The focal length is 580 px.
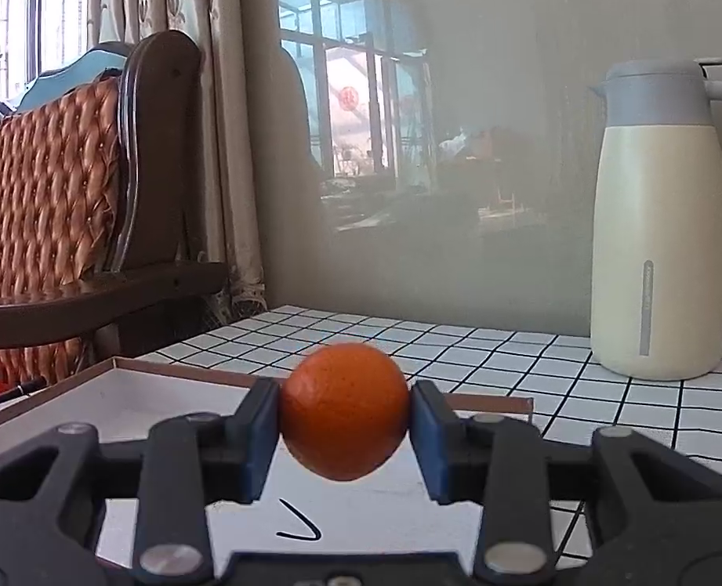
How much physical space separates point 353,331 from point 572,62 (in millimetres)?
389

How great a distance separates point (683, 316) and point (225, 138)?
63.2 cm

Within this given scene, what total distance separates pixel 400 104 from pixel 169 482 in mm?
676

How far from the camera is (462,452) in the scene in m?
0.099

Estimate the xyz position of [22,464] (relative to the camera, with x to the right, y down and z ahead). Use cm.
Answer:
(-5.1, 2.7, 7.6)

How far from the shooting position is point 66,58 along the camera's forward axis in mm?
1322

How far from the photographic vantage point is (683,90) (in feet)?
1.342

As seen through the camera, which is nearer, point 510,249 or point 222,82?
point 510,249

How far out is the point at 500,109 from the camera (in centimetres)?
62.7

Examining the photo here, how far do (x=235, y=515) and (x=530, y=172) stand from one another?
479 millimetres

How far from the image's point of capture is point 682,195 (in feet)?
1.380

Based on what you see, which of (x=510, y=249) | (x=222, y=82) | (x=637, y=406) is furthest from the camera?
(x=222, y=82)

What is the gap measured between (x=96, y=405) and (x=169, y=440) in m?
0.391

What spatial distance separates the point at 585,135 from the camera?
1.898ft

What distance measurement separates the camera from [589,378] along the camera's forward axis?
48.4 centimetres

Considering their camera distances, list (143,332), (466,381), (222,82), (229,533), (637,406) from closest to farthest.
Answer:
(229,533), (637,406), (466,381), (143,332), (222,82)

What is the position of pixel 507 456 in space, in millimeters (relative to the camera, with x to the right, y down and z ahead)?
(22, 25, 85)

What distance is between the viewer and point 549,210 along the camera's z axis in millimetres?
618

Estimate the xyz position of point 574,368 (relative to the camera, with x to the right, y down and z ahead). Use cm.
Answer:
(19.5, 7.1, 51.1)

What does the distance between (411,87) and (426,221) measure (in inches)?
6.53

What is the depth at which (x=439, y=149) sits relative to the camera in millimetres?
677

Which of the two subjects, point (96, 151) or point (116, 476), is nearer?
point (116, 476)

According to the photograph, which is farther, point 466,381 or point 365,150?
point 365,150
